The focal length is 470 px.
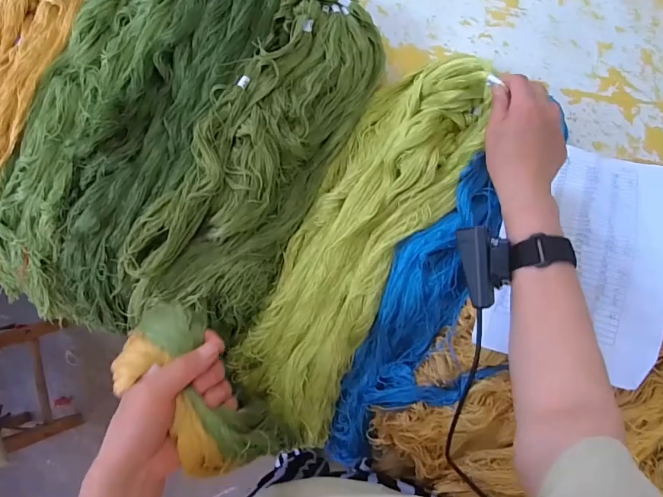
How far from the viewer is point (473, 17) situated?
60.5cm

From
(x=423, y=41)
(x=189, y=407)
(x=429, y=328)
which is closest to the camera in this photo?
(x=189, y=407)

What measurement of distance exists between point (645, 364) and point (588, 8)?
55.5 centimetres

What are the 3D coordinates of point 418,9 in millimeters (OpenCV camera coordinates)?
(130, -349, 612)

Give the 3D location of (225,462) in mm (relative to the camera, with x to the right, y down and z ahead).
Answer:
(-88, 179, 358)

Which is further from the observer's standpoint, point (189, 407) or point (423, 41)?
point (423, 41)

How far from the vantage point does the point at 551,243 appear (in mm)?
364

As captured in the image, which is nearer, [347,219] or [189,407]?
[189,407]

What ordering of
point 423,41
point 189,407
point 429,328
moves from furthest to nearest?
1. point 423,41
2. point 429,328
3. point 189,407

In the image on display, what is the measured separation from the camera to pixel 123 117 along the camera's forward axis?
50.4 centimetres

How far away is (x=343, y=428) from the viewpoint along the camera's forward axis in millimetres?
536

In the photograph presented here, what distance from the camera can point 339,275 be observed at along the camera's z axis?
544 mm

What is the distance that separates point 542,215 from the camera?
1.245 feet

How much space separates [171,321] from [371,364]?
267 mm

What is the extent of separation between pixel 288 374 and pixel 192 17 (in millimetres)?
457

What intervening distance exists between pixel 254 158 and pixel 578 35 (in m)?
0.533

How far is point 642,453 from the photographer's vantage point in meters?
0.452

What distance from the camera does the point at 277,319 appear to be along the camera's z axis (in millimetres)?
536

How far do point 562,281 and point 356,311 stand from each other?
0.812 feet

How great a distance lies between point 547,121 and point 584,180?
0.510 feet

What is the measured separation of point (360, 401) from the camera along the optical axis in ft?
1.733

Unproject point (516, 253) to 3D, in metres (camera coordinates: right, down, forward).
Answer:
(0.154, 0.003, 0.370)
